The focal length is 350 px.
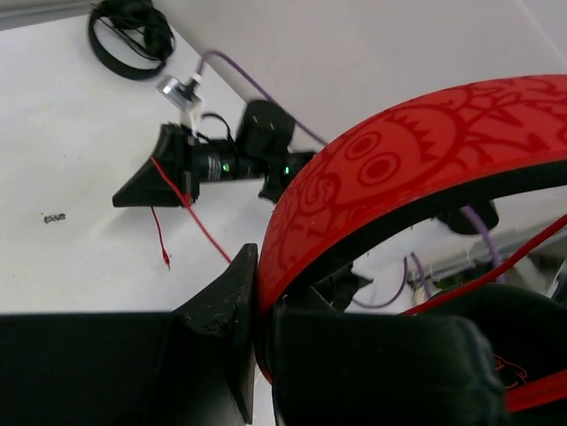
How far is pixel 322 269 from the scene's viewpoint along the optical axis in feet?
0.293

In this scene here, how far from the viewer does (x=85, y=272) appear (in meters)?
0.500

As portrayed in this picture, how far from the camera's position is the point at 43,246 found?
0.483 metres

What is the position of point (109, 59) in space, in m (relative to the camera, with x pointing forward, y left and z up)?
(0.674, 0.341, 0.307)

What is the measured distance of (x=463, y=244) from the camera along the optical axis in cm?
90.6

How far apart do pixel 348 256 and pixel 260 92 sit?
87.1cm

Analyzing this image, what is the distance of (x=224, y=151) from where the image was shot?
1.524ft

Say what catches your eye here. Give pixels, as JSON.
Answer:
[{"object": "cable", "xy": [205, 230]}]

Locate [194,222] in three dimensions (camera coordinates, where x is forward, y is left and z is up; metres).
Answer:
(0.652, 0.167, -0.011)

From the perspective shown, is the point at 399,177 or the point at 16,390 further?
the point at 399,177

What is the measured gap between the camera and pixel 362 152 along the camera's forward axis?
0.280 feet

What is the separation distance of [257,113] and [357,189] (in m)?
0.376

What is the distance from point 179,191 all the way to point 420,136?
41.2 cm

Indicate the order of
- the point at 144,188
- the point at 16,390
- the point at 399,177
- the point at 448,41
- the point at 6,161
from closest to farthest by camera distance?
the point at 16,390
the point at 399,177
the point at 144,188
the point at 6,161
the point at 448,41

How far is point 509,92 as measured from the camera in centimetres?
7.8

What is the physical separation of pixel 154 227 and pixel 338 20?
0.557 meters

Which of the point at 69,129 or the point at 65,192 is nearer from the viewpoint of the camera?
the point at 65,192

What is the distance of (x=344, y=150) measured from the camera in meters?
0.092
